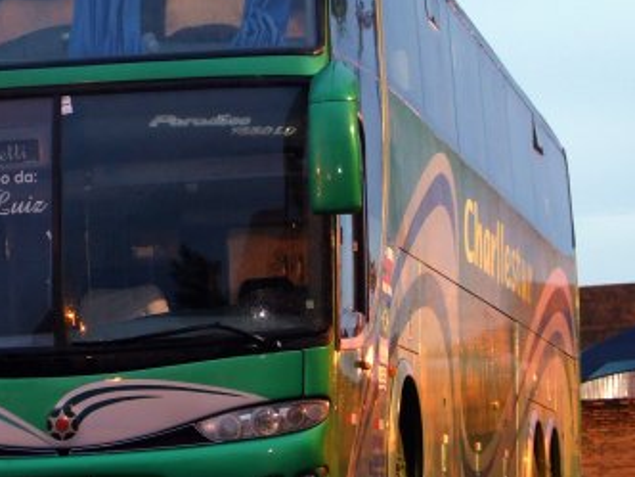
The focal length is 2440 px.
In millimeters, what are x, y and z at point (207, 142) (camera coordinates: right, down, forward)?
(-596, -518, 13211)

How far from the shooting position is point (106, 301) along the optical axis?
1317cm

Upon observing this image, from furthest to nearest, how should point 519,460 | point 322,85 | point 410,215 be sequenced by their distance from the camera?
point 519,460 > point 410,215 > point 322,85

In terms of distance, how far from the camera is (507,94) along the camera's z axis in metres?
20.7

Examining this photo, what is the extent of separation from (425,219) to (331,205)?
326 centimetres

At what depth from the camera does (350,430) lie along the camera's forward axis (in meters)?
13.4

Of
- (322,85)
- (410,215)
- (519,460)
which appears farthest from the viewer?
(519,460)

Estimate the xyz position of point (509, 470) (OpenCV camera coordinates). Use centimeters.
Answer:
(151, 182, 1922)

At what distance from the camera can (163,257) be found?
13.1 meters

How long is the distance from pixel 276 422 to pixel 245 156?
145 centimetres

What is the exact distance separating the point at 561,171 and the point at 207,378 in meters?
12.6

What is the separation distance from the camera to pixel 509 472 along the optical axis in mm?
19202

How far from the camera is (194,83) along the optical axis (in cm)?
1324

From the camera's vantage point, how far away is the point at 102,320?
13.1 meters

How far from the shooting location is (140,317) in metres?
13.1

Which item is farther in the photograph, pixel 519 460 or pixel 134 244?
pixel 519 460

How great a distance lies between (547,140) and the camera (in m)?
24.0

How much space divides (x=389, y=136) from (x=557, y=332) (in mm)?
9098

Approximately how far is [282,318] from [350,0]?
6.48ft

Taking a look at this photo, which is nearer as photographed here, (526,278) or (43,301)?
(43,301)

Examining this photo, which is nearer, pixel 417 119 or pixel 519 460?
pixel 417 119

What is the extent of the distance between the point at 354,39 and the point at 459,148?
12.2 ft

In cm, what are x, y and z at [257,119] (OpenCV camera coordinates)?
(-33, -64, 1324)
